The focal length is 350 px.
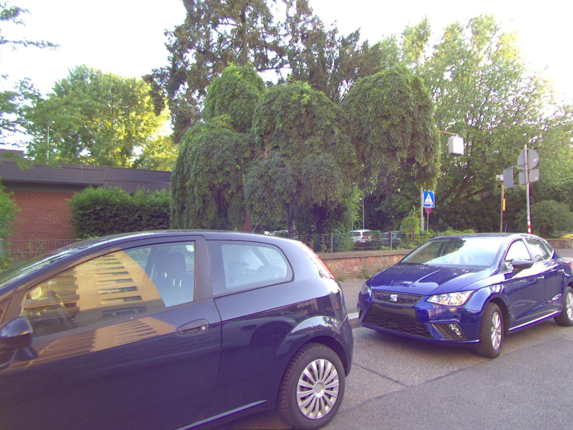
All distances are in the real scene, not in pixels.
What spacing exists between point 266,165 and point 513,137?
25.2 m

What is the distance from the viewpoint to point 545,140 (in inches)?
1093

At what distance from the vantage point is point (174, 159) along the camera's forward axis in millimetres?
10670

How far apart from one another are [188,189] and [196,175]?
2.39ft

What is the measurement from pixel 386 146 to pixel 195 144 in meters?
5.22

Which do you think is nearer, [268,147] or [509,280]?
[509,280]

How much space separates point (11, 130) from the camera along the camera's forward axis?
28.2ft

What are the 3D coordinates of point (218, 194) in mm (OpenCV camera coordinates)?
(-2190, -640, 11292)

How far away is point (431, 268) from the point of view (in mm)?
4717

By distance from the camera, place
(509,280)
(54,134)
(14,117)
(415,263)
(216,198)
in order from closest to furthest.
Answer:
(509,280)
(415,263)
(14,117)
(216,198)
(54,134)

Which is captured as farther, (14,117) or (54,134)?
(54,134)

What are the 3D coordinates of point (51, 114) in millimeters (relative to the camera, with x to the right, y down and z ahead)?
(-6048, -2492, 8827)

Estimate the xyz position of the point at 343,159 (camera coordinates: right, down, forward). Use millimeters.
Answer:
(1474, -1391, 9303)

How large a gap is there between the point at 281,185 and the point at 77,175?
10.2 metres

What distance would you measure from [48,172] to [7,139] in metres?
5.01

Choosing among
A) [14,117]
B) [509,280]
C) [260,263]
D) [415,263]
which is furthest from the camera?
[14,117]

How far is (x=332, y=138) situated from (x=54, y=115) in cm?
747

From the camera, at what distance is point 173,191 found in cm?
1052

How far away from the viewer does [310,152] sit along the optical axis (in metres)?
9.23

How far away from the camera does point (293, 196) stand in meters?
9.36

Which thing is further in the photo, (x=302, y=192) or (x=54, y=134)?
(x=54, y=134)

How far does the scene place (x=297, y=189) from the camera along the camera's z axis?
10179 millimetres

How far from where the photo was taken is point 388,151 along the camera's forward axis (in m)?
9.34
